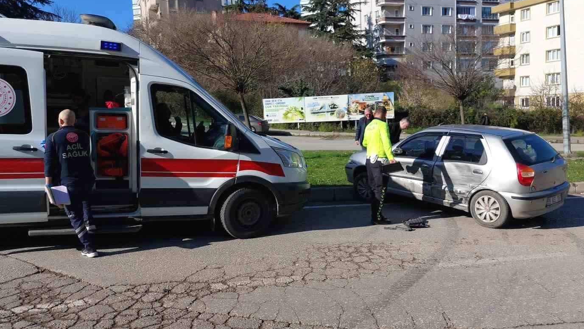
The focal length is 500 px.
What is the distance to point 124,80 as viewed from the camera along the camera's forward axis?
812 centimetres

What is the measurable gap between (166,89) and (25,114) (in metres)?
1.67

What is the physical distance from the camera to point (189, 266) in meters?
5.69

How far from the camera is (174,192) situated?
21.7 feet

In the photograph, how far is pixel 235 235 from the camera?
6.83m

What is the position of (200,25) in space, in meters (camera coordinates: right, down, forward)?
(-4.78, -7.28, 26.55)

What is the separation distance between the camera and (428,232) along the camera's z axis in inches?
287

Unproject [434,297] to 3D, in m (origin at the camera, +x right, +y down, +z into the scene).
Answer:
(1.37, 1.28, 4.76)

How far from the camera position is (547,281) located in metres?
5.18

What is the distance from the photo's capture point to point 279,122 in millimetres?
31790

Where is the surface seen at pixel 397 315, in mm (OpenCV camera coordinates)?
(924, 1327, 4361)

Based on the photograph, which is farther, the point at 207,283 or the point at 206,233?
the point at 206,233

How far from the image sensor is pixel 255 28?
27.6 meters

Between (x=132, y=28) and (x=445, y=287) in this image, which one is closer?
(x=445, y=287)

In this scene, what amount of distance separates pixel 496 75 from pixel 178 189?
49.7 m

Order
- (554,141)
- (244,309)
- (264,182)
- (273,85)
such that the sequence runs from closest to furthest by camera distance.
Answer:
(244,309) → (264,182) → (554,141) → (273,85)

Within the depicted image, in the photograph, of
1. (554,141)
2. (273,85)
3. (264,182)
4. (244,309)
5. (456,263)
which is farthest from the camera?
(273,85)

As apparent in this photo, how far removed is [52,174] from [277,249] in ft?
9.16

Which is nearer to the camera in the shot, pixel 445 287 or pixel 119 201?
pixel 445 287

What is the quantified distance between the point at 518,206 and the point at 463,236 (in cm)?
98

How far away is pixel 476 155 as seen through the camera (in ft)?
25.7

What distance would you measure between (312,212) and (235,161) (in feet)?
7.92

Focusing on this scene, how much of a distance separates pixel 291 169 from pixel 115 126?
244cm
